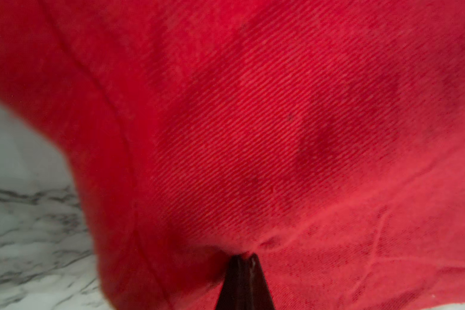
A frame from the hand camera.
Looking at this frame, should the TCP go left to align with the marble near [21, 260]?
Yes
